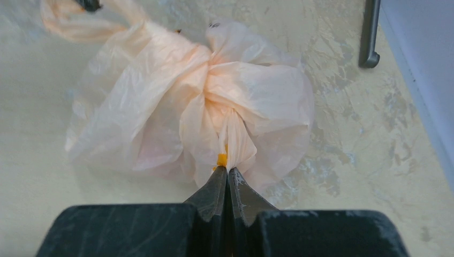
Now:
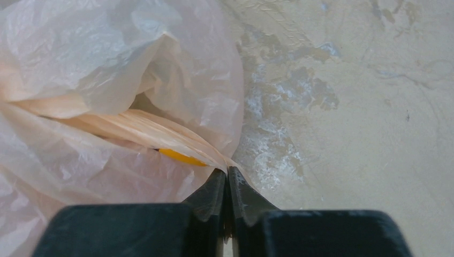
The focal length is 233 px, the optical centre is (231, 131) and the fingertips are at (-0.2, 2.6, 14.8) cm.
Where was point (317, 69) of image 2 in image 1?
[337, 165]
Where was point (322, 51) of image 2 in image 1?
[346, 156]
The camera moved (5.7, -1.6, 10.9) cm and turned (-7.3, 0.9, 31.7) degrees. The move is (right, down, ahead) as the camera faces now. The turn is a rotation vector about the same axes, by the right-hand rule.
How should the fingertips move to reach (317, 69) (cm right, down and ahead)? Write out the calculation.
Same point in image 1: (337, 165)
Lens distortion: small, but the shift is too small to rely on once the turn is undone
Depth: about 24.8 cm
Right of the camera = (x - centre x) * depth / focal length = (317 - 231) * 24.8 / 233 = 9.2 cm
Down from the camera = (y - centre y) * depth / focal length = (69 - 131) * 24.8 / 233 = -6.6 cm
From the fingertips = (right, down, depth) - fingertips = (9.2, -6.6, 24.8) - (-0.2, 2.6, 14.8) = (9.4, -9.2, 10.0) cm
Would closing now pinch that exact spot? no
